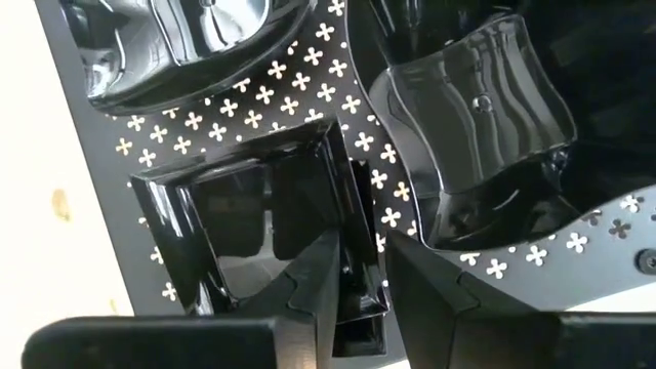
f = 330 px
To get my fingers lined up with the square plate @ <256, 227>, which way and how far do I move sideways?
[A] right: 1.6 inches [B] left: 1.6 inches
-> B
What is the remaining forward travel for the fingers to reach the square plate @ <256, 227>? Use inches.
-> 0.6 inches
